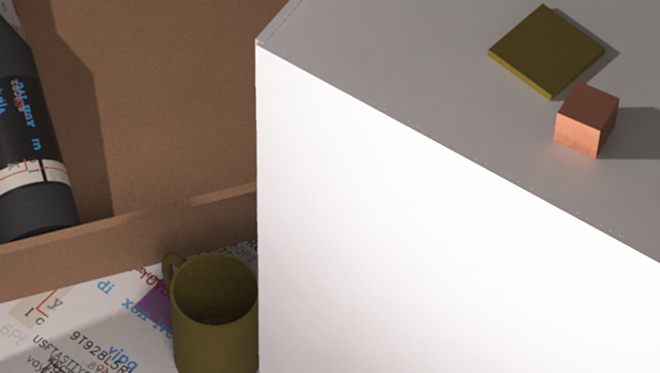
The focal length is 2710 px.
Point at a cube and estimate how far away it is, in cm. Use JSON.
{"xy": [586, 119], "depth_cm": 170.0}
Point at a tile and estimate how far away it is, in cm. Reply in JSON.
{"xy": [546, 51], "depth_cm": 176.0}
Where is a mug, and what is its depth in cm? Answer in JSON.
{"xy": [213, 303], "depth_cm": 237.3}
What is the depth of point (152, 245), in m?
2.402
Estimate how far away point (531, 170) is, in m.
1.713
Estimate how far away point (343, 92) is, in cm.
174.7
